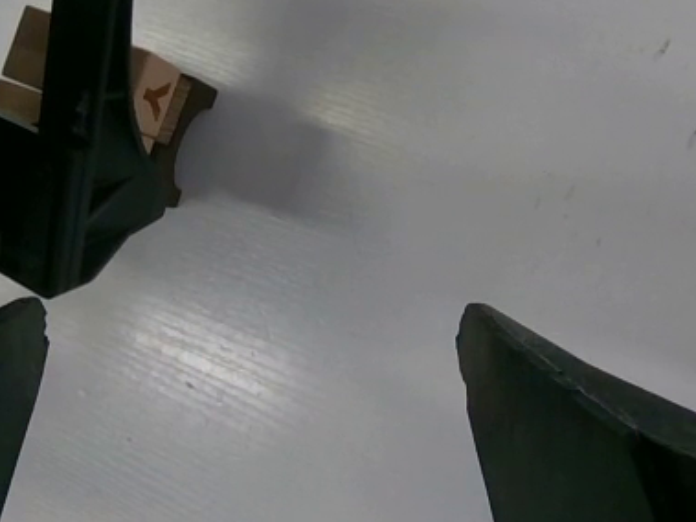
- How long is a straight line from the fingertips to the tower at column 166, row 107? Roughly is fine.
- roughly 0.17 metres
